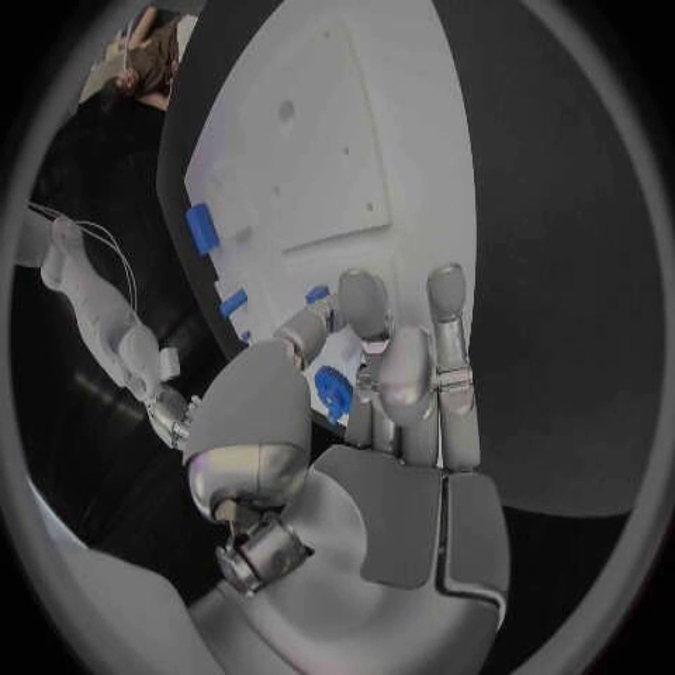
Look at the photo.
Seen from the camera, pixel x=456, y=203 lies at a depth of eight centimetres.
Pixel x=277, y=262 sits eighteen centimetres from the camera.
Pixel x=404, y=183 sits nine centimetres from the camera.
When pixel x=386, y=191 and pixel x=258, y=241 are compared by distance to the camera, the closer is pixel x=386, y=191.
